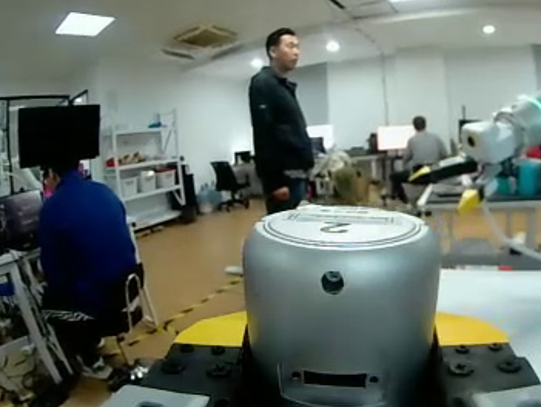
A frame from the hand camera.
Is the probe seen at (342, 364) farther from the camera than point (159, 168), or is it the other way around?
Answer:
The more distant is point (159, 168).
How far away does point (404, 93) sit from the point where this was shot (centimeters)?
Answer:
445.9 cm or so.
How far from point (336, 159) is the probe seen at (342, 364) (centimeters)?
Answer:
About 446.8 cm, straight-line.
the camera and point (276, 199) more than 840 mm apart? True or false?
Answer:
true
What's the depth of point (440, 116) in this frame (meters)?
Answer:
It's roughly 4.220 m from the lens.
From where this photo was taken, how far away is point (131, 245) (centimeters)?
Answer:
It's roughly 141.1 cm from the lens.
